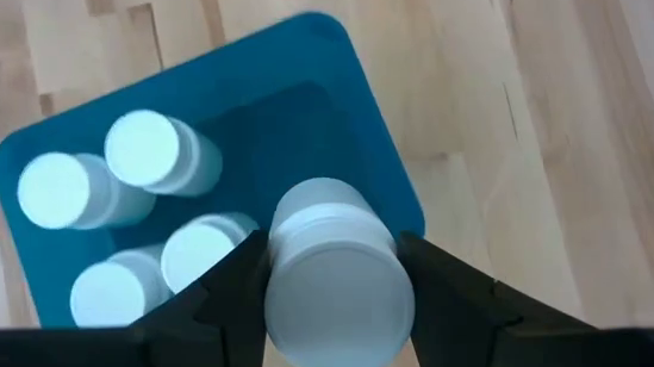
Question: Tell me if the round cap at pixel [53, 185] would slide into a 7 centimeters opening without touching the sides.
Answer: Yes.

